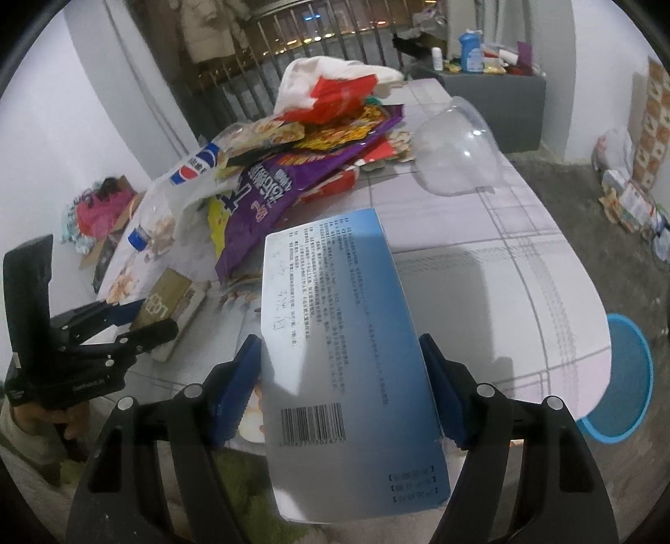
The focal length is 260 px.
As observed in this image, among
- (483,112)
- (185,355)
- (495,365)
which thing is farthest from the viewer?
(483,112)

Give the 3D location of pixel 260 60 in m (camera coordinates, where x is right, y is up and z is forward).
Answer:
(-0.587, 1.601, 1.353)

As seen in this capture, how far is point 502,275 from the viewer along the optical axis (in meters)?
0.146

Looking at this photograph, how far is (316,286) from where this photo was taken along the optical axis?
0.125m

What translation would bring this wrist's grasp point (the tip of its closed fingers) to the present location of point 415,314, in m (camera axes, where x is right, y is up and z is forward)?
(0.045, 0.012, 0.021)

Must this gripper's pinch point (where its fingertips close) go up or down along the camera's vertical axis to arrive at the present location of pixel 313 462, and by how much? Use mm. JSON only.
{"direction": "down", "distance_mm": 34}

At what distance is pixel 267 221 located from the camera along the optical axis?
20.7 centimetres

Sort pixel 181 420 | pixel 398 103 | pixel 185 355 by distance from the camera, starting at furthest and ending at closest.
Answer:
pixel 398 103, pixel 185 355, pixel 181 420

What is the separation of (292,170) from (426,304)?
0.503 feet

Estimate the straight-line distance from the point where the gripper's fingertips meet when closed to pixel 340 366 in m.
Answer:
0.030

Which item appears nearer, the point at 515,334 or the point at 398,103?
the point at 515,334

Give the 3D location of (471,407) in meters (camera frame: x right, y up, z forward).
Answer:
(0.042, -0.042, 0.066)

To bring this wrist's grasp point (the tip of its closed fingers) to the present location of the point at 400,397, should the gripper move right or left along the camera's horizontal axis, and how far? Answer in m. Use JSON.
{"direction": "right", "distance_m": 0.022}

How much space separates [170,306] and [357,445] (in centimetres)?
16.8

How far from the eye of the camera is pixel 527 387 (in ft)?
0.346

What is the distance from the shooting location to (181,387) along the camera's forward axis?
15.8 centimetres

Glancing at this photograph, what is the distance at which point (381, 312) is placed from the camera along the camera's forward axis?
10.9 centimetres

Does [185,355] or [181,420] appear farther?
[185,355]

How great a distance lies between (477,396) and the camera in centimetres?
6.8

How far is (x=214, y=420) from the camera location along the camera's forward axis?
64 millimetres

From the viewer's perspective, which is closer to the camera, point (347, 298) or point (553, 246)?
point (347, 298)

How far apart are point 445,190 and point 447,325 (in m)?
0.129

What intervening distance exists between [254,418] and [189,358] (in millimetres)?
77

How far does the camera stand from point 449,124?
0.168 m

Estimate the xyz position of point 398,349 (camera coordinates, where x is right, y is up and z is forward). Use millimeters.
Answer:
(24, -30, 98)

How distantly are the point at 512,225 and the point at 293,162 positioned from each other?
0.627 ft

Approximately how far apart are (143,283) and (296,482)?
0.304m
